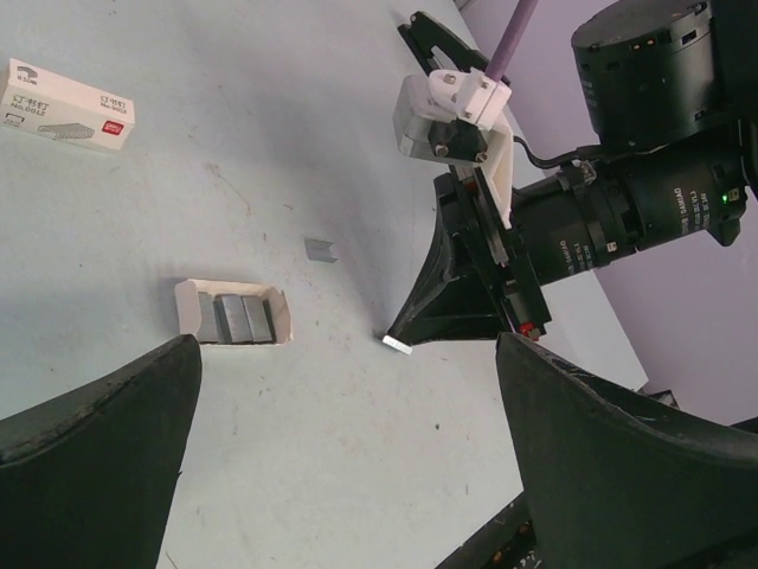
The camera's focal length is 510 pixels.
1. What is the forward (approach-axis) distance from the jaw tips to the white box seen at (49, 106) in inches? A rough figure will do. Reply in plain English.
The gripper's remaining advance to be level with the white box seen at (49, 106) is 5 inches.
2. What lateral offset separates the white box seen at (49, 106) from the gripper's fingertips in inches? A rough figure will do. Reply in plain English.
The off-center distance of the white box seen at (49, 106) from the gripper centerline is 5 inches to the left.
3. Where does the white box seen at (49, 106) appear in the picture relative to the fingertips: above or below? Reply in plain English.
In the picture, the white box seen at (49, 106) is above the fingertips.
